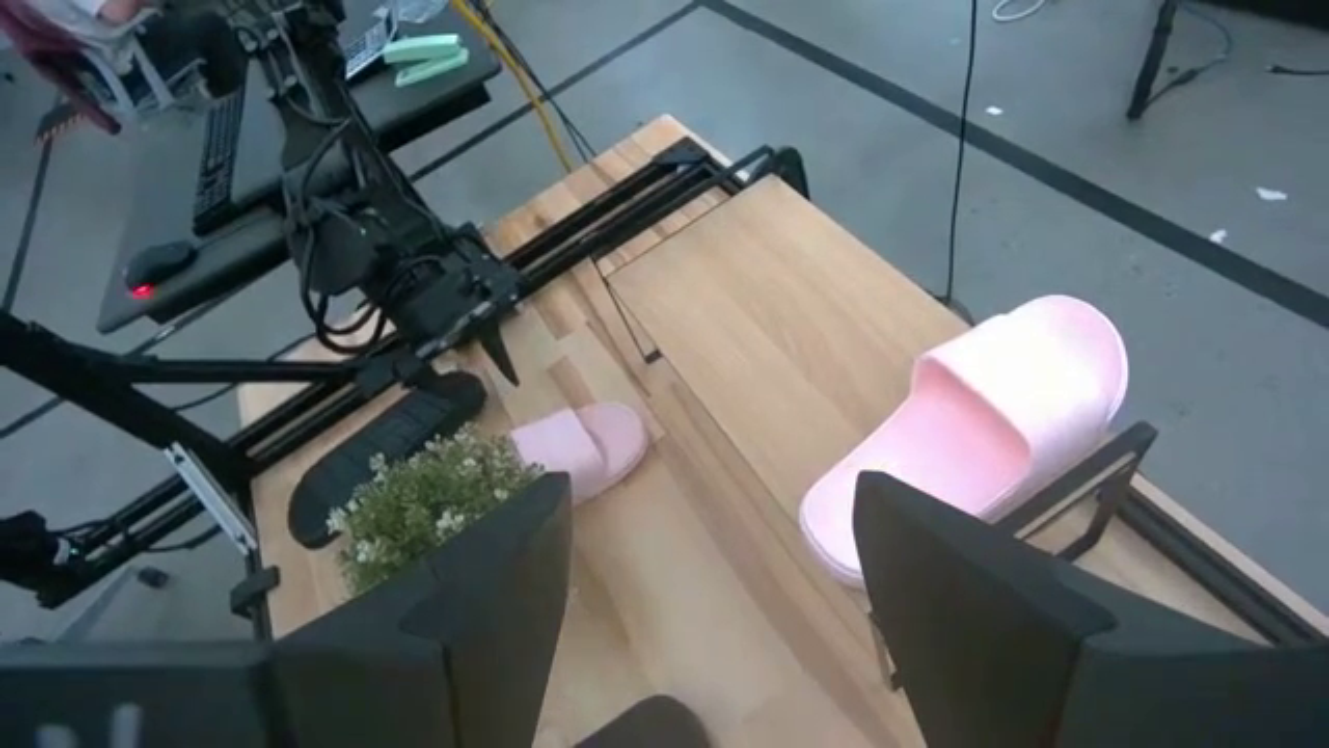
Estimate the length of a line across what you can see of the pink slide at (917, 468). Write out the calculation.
Real size: about 23.2 cm
Edge pixels: (813, 546), (1112, 325)
Size in pixels = sqrt((1112 - 813)^2 + (546 - 325)^2) = 372 px
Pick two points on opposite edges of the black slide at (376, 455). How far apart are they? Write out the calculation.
Real size: about 25.5 cm
Edge pixels: (288, 531), (471, 374)
Size in pixels = sqrt((471 - 288)^2 + (531 - 374)^2) = 241 px
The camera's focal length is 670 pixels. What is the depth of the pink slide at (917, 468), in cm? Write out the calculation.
Distance = focal length * real size / size in pixels = 670 * 23.2 / 372 = 41.8 cm
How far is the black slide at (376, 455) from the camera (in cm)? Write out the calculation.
Distance = focal length * real size / size in pixels = 670 * 25.5 / 241 = 70.9 cm
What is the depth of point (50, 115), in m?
4.264
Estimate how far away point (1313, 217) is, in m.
1.526
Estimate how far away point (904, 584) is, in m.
0.089
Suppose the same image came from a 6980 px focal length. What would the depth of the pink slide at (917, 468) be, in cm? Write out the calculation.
Distance = focal length * real size / size in pixels = 6980 * 23.2 / 372 = 435.3 cm
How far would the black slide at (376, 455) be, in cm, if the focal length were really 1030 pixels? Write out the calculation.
Distance = focal length * real size / size in pixels = 1030 * 25.5 / 241 = 109.0 cm
